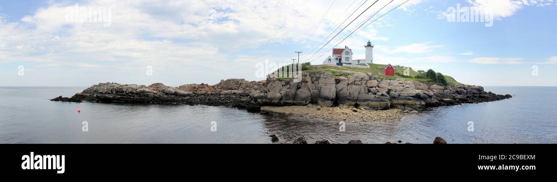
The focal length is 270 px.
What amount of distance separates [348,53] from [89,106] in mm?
60051

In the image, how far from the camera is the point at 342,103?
40.9 metres

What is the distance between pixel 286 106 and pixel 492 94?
66.6m

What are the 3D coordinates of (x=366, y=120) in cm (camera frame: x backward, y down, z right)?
(-3073, 336, 998)

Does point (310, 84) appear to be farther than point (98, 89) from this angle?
No

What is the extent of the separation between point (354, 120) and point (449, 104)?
31073 mm

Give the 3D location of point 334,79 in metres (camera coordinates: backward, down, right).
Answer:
(-42.94, -1.86, 8.88)

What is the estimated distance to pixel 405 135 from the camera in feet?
78.9

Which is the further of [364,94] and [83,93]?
[83,93]

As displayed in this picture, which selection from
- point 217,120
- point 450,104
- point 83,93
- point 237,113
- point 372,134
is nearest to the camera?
point 372,134

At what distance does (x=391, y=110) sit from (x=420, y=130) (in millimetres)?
11153

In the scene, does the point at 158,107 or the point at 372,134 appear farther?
the point at 158,107

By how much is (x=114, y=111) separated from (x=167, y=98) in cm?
1715

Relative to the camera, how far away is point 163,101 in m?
55.5

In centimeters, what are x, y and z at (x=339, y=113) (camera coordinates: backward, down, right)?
(-3466, 281, 776)

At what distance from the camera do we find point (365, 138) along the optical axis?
23031 mm

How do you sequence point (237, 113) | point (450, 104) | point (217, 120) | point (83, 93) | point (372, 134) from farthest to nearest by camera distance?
1. point (83, 93)
2. point (450, 104)
3. point (237, 113)
4. point (217, 120)
5. point (372, 134)

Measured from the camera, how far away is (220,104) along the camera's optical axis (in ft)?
166

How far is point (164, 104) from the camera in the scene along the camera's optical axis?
172 feet

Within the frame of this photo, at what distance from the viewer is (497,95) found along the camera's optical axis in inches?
2955

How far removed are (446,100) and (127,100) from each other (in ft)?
208

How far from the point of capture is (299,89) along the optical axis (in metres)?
43.6

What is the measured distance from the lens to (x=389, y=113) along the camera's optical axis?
35156mm
